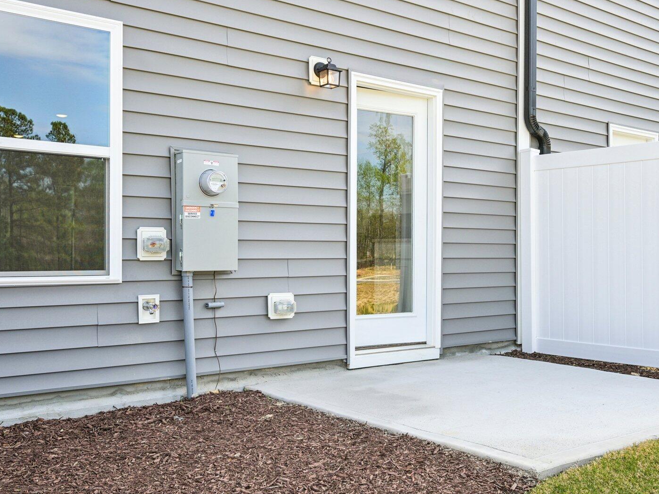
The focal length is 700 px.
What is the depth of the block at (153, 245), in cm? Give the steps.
Edges: (153, 227), (153, 260)
Real size ≈ 20.6 cm
Size in the image = 260 - 227 = 33 px
Depth = focal length * real size / size in the image = 700 * 20.6 / 33 = 437.0 cm
